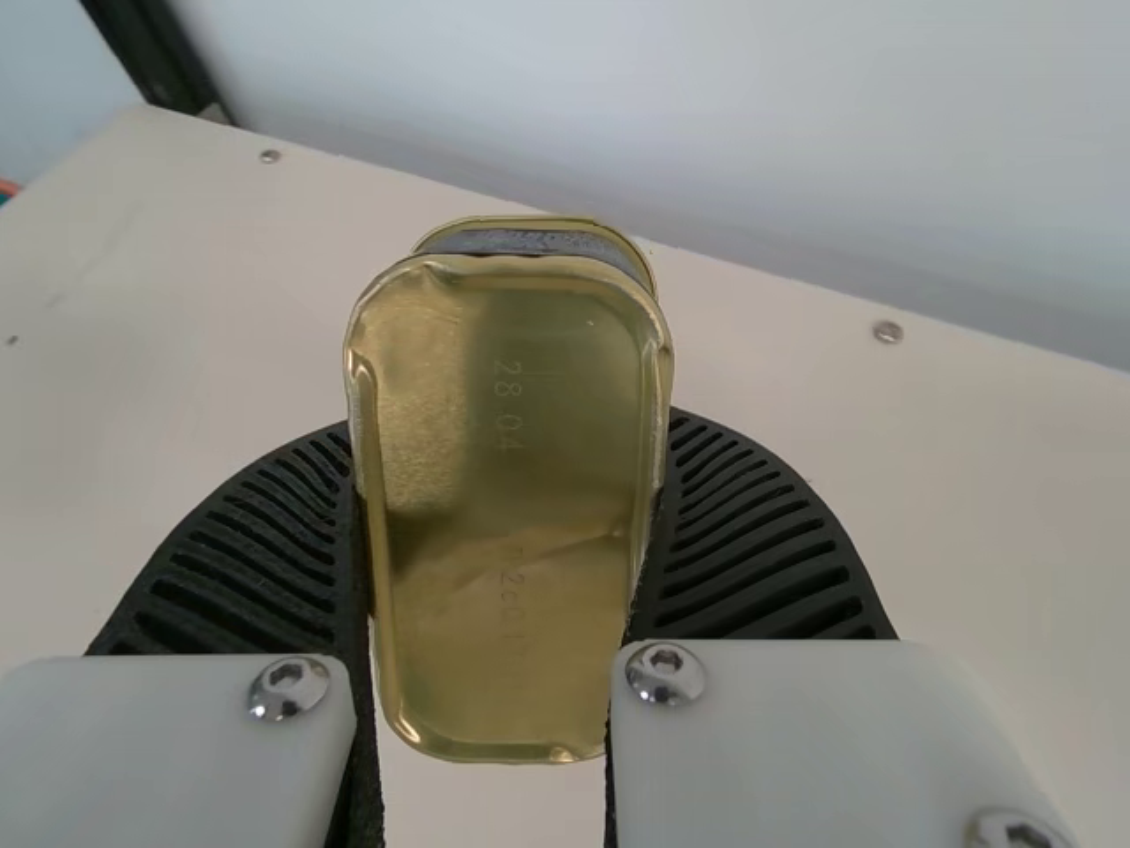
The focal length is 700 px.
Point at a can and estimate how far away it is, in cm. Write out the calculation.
Location: (507, 352)
Endpoints: (359, 490), (657, 490)
Apparent size = 657 - 359 = 298 px
Actual size ≈ 4.3 cm
Distance from the camera = focal length × actual size / apparent size = 700 × 4.3 / 298 = 10.1 cm
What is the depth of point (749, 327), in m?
0.378
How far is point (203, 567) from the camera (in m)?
0.084
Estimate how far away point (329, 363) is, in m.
0.402
